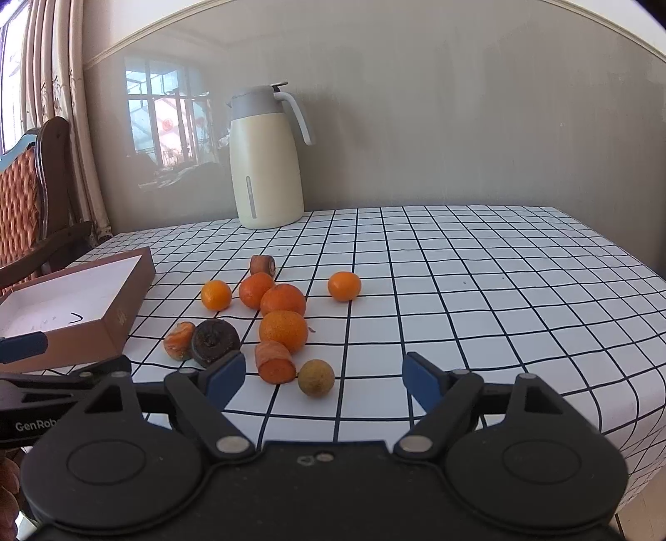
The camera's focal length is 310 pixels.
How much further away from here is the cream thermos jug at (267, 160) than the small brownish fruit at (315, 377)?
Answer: 0.319m
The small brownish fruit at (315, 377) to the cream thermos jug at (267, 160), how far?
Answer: 0.434m
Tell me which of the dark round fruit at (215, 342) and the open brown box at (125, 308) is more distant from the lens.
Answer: the open brown box
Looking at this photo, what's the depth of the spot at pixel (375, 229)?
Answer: 0.511m
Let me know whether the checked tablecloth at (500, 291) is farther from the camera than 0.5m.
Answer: no
